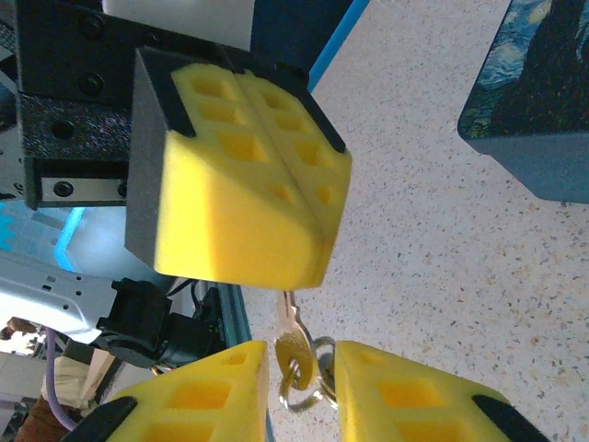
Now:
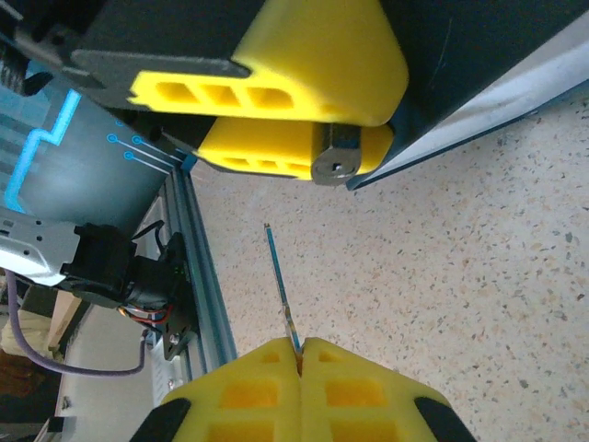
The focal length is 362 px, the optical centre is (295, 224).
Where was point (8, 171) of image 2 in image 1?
[60, 227]
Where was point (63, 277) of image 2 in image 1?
[99, 332]
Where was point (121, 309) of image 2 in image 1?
[153, 369]
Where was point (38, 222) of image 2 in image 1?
[78, 277]
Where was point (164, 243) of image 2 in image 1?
[199, 299]
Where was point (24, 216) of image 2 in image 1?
[65, 272]
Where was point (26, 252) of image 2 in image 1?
[65, 307]
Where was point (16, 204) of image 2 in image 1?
[64, 258]
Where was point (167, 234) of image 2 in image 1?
[203, 289]
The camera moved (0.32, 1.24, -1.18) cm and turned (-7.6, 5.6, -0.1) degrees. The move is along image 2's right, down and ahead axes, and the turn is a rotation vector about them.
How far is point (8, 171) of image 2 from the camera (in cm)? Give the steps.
In image 1: (60, 227)
Lens distortion: small
Without the rotation = (60, 227) rotated by (7.6, -5.6, 0.1) degrees = (4, 177)
Disparity in y = 177 − 171 = 6 px, too small to triangulate
Depth by eye ≈ 63.9 cm
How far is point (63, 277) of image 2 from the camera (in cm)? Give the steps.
In image 1: (99, 332)
Lens distortion: small
Without the rotation = (99, 332) rotated by (7.6, -5.6, 0.1) degrees = (57, 286)
Disparity in y = 286 − 277 = 9 px, too small to triangulate
Depth by eye ≈ 38.8 cm
